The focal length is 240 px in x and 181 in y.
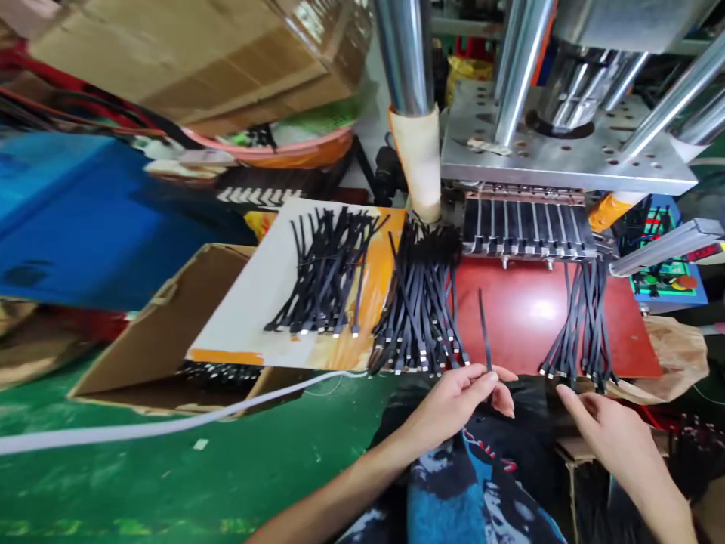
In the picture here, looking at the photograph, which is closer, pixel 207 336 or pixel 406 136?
pixel 406 136

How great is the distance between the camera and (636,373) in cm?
22.8

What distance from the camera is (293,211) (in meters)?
0.57

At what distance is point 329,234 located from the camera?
1.658 ft

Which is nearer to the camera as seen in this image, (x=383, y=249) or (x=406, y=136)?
(x=406, y=136)

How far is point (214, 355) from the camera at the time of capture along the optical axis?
456 mm

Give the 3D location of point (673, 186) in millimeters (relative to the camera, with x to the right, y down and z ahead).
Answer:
(309, -122, 142)

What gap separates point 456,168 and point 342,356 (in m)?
0.36

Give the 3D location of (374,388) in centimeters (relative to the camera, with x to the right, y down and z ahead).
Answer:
(5.3, 68.4, 112.8)

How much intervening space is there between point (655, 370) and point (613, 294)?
0.547ft

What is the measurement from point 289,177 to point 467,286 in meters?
0.53

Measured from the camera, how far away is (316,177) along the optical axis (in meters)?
0.66

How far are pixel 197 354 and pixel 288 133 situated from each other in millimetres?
574

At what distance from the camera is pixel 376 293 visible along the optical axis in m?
0.42

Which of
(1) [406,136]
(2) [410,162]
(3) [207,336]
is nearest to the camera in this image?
(1) [406,136]

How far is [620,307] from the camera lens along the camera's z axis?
11.27 inches

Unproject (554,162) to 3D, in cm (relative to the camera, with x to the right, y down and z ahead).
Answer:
(22.4, -18.3, 22.8)

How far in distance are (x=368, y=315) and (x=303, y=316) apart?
0.09 metres

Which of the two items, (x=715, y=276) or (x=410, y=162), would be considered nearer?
(x=410, y=162)

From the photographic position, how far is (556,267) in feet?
1.13

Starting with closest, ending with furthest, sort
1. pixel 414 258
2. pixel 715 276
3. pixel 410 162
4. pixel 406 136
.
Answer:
pixel 406 136, pixel 410 162, pixel 414 258, pixel 715 276

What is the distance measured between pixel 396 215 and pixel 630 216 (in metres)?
0.56

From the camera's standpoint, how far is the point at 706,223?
5.80 inches
